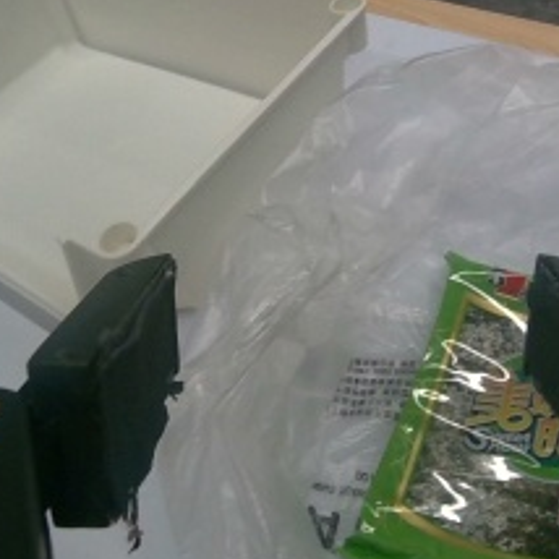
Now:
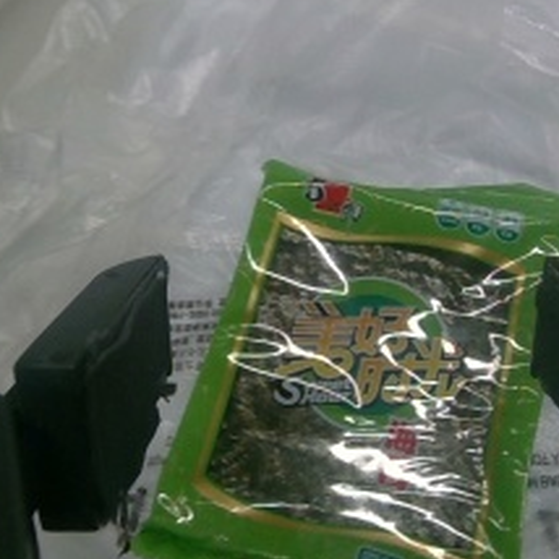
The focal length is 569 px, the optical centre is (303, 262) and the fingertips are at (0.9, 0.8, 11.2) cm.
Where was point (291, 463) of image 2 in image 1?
[479, 498]
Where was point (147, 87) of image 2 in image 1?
[360, 184]
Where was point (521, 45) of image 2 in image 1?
out of view
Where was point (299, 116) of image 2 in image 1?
[468, 219]
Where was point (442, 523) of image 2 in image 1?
out of view
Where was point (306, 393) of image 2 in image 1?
[492, 442]
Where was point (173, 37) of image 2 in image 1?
[384, 149]
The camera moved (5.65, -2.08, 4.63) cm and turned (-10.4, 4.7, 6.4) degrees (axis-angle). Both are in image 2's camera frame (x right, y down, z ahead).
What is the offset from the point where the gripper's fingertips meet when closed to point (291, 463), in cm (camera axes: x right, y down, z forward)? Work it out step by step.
Same point in image 1: (479, 498)
Lens distortion: small
Corrected for the turn = (479, 498) rotated by (10.4, -4.7, -6.4) degrees = (439, 364)
Shift in x = 439 - 291 = 148 px
Pixels from centre = 439 - 303 = 136 px
Depth = (focal length * move right - pixels from centre * move ahead) / shift = (569 * 5.65 - 136 * 4.63) / 148 = (3214.85 - 629.68) / 148 = 2585.17 / 148 = 17.5 cm
Right of the camera = (x - centre x) * depth / focal length = (291 - 303) * 17.5 / 569 = -0.4 cm
Down from the camera = (y - centre y) * depth / focal length = (463 - 262) * 17.5 / 569 = 6.2 cm
From the fingertips = (right, down, depth) - fingertips = (-0.4, 6.2, 17.5) - (0.9, 0.8, 11.2) = (-1.3, 5.4, 6.3) cm
Between the fingers? no
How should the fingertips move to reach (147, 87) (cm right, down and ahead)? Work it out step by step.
Same point in image 1: (360, 184)
Lens distortion: small
Corrected for the turn = (360, 184) rotated by (10.4, -4.7, -6.4) degrees = (299, 72)
Shift in x = 299 - 147 = 152 px
Pixels from centre = 299 - 303 = -4 px
Depth = (focal length * move right - pixels from centre * move ahead) / shift = (569 * 5.65 - (-4) * 4.63) / 152 = (3214.85 - (-18.52)) / 152 = 3233.37 / 152 = 21.3 cm
Right of the camera = (x - centre x) * depth / focal length = (147 - 303) * 21.3 / 569 = -5.8 cm
Down from the camera = (y - centre y) * depth / focal length = (87 - 262) * 21.3 / 569 = -6.6 cm
From the fingertips = (right, down, depth) - fingertips = (-5.8, -6.6, 21.3) - (0.9, 0.8, 11.2) = (-6.7, -7.4, 10.1) cm
Between the fingers? no
